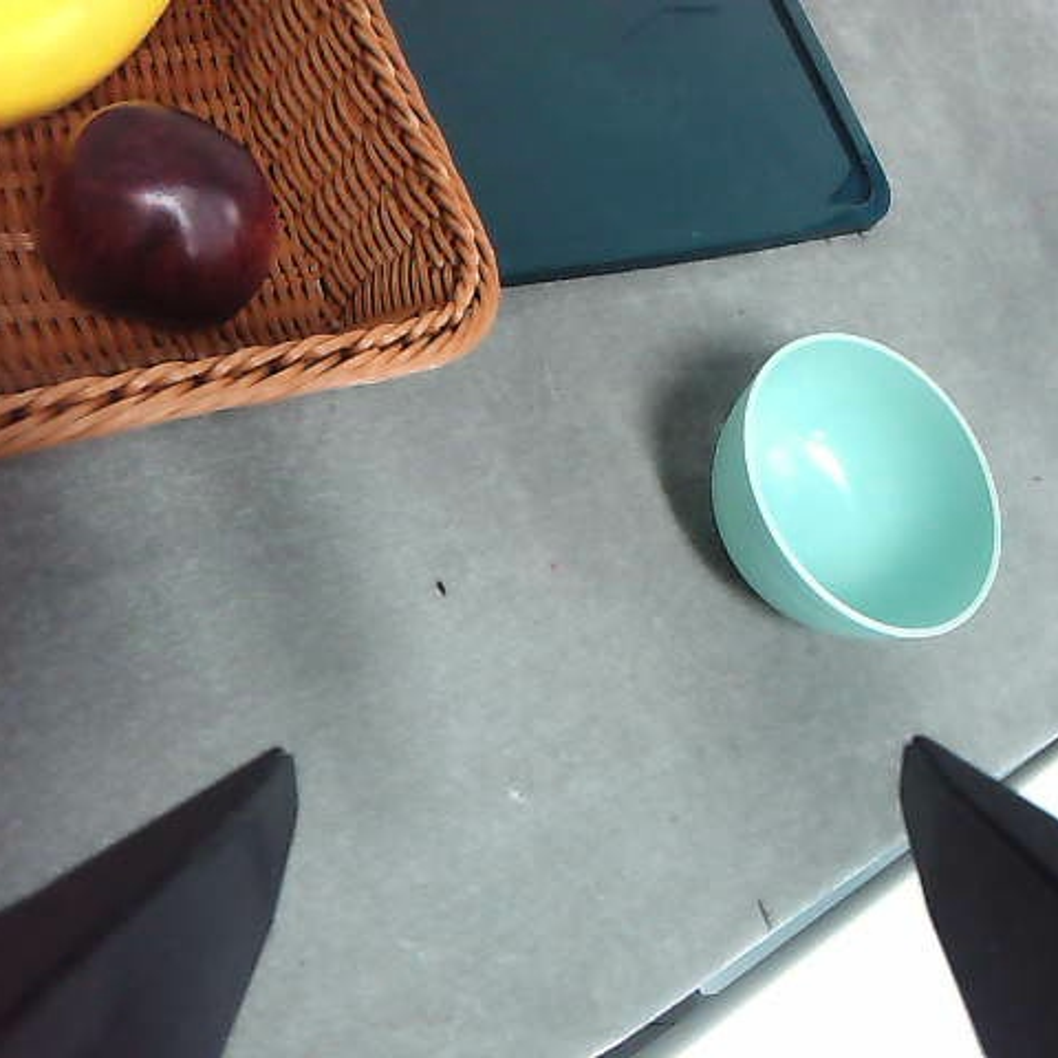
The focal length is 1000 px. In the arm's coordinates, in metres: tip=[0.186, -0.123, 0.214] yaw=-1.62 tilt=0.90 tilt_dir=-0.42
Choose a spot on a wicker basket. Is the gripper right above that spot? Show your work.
Wicker basket: pixel (378, 287)
Going straight down, the gripper lands at: (315, 921)
Gap right in the picture ≈ -0.011 m, ignoring height (the point only appears right of the landing spot because of the viewpoint)
Gap up in the picture ≈ 0.190 m
Picture right, in the arm's axes = (cos(yaw), sin(yaw)) = (cos(-1.62), sin(-1.62)) = (-0.049, -0.999)
Picture up, in the arm's axes = (-sin(yaw), cos(yaw)) = (0.999, -0.049)
Move = gap right · picture right + gap up · picture up = -0.011 · (-0.049, -0.999) + 0.190 · (0.999, -0.049) = (0.190, 0.002) m
Target = tip + move = (0.186, -0.123) + (0.190, 0.002) = (0.376, -0.121) m
Length of the move = √(0.190² + 0.002²) = 0.190 m
Lined up (within 0.02 m)? 0.190 ≥ 0.02, so no
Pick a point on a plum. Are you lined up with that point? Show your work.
Plum: pixel (159, 214)
Going straight down, the gripper lands at: (315, 921)
Gap right in the picture ≈ -0.074 m
Gap up in the picture ≈ 0.163 m
Picture right, in the arm's axes = (cos(yaw), sin(yaw)) = (cos(-1.62), sin(-1.62)) = (-0.049, -0.999)
Picture up, in the arm's axes = (-sin(yaw), cos(yaw)) = (0.999, -0.049)
Move = gap right · picture right + gap up · picture up = -0.074 · (-0.049, -0.999) + 0.163 · (0.999, -0.049) = (0.166, 0.066) m
Target = tip + move = (0.186, -0.123) + (0.166, 0.066) = (0.352, -0.057) m
Length of the move = √(0.166² + 0.066²) = 0.179 m
Lined up (within 0.02 m)? 0.179 ≥ 0.02, so no
